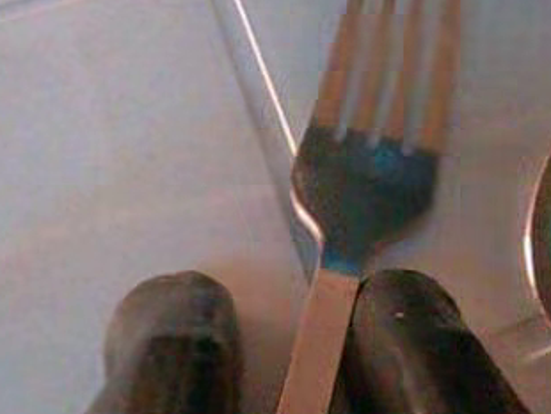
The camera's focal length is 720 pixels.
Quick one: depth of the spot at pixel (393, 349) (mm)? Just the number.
76
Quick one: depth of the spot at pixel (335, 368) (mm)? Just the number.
89
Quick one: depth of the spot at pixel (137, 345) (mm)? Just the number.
78
